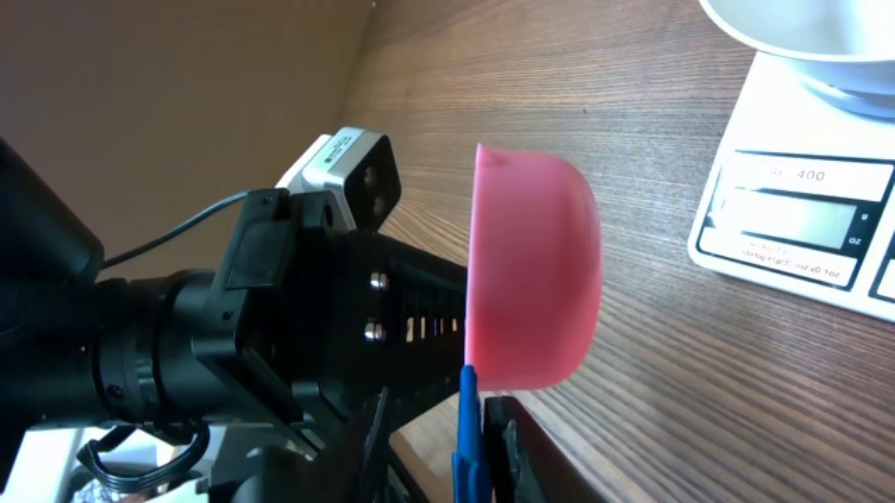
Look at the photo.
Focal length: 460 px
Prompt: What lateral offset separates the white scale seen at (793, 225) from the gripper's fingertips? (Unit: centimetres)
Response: 16.1 to the right

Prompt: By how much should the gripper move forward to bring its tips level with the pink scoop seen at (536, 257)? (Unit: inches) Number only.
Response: 1.1

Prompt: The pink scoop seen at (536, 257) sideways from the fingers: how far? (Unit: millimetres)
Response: 23 to the right

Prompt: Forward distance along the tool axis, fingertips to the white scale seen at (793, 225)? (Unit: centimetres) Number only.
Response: 12.3

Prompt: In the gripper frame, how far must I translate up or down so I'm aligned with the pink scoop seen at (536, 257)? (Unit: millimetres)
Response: 23 up

